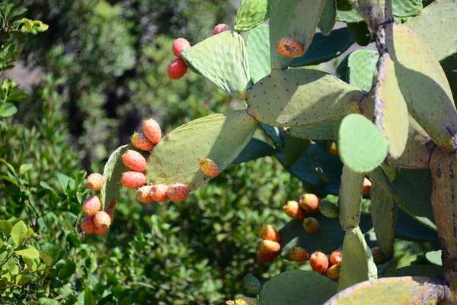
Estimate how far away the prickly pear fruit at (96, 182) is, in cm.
276.2
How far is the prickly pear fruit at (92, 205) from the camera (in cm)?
277.2
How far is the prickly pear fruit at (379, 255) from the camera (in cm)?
296.3
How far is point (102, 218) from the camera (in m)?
2.776
